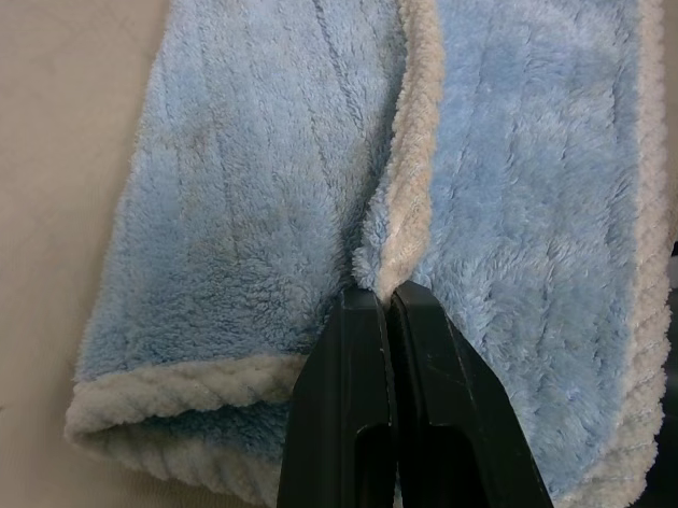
**Which is the more faraway one, the surface at x=75, y=316 or the surface at x=88, y=389?**
the surface at x=75, y=316

**I want to know how far the surface at x=292, y=116 is from the surface at x=44, y=238.**
roughly 7.7 cm

**From the camera's point of view, is the surface at x=596, y=121 more than 20 cm away? Yes or no?**
no

**I'd like the distance from the camera to the surface at x=44, y=238.**
roughly 11.7 cm

**Compute the depth of the surface at x=292, y=116 in camera coordinates.**
roughly 11.4 cm

**Is the camera more than 20 cm away from the surface at x=224, y=42? Yes or no?**
no

**What depth would a depth sensor at the camera report for the surface at x=574, y=89?**
roughly 11.3 cm

